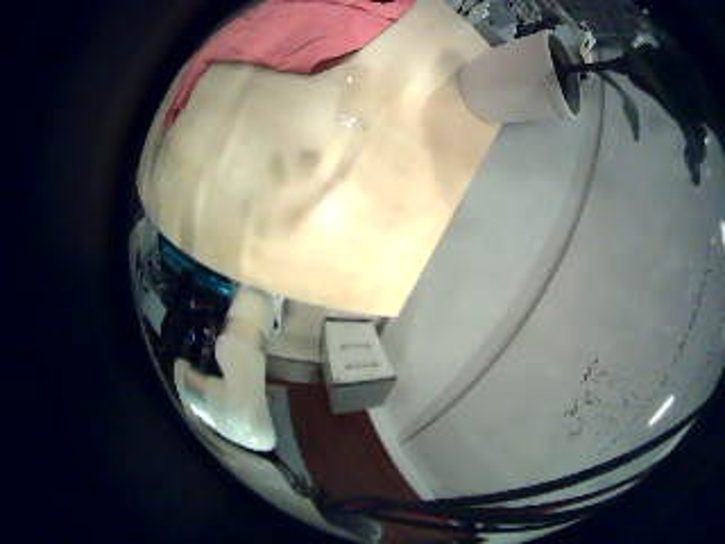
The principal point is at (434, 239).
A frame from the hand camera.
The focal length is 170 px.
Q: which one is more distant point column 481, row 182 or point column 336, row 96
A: point column 481, row 182
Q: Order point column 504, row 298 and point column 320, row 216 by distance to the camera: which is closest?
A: point column 320, row 216
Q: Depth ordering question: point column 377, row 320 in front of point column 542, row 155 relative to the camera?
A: nope
